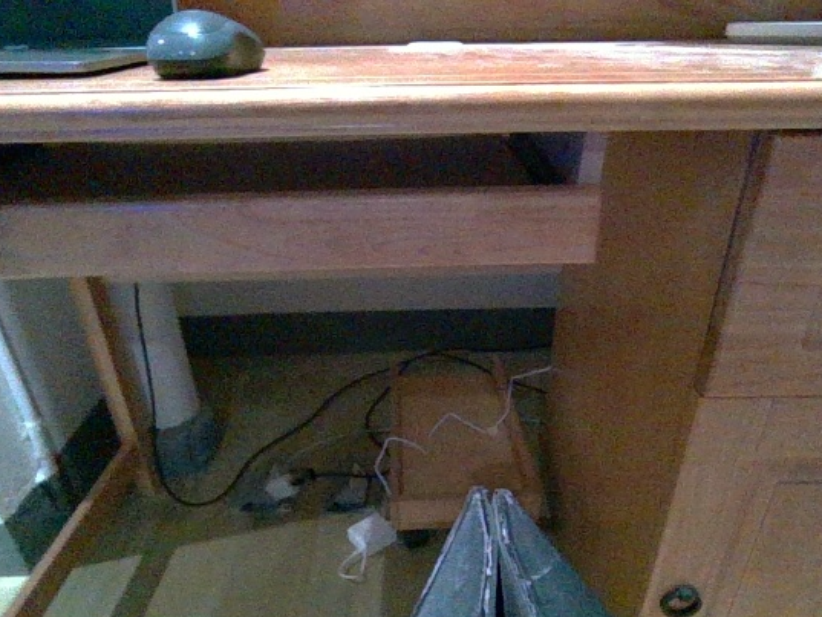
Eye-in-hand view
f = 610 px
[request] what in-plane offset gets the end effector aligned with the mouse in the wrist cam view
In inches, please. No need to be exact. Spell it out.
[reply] Seven inches to the left; two inches up.
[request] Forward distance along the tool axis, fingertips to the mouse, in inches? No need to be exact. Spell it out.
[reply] Fifteen inches.
